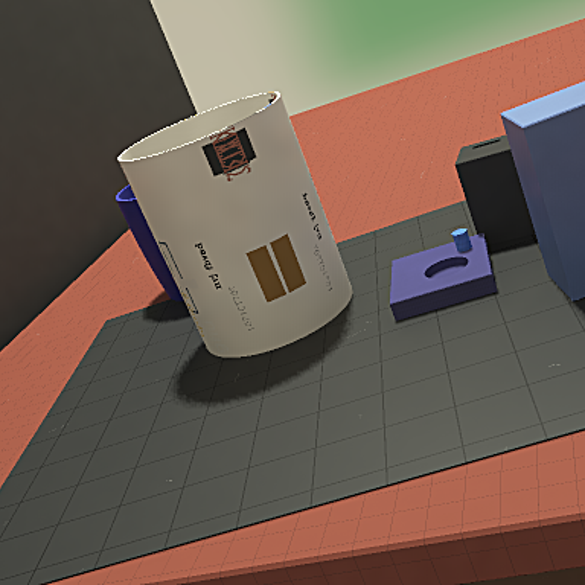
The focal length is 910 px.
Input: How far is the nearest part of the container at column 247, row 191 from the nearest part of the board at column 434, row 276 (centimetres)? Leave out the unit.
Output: 3.7
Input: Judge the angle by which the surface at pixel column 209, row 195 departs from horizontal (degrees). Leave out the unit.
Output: 89
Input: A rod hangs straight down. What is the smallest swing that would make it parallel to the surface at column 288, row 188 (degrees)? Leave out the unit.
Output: 1
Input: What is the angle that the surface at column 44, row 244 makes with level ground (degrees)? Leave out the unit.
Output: 90
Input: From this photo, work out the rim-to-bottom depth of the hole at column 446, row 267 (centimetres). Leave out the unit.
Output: 0.7
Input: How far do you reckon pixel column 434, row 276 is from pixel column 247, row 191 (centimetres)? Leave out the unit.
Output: 15.1
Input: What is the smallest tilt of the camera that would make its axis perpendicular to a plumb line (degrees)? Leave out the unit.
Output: 19
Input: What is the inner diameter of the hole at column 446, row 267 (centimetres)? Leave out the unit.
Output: 3.3
